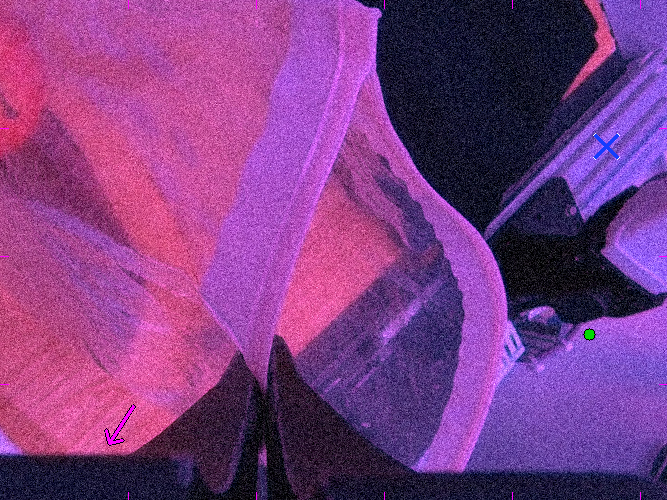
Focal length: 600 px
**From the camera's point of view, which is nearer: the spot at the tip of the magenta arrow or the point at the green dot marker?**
Of the spot at the tip of the magenta arrow and the point at the green dot marker, the shallower in depth is the spot at the tip of the magenta arrow.

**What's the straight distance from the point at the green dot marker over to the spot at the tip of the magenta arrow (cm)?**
The 3D distance between the point at the green dot marker and the spot at the tip of the magenta arrow comes to 48.7 cm.

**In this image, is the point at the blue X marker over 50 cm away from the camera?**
yes

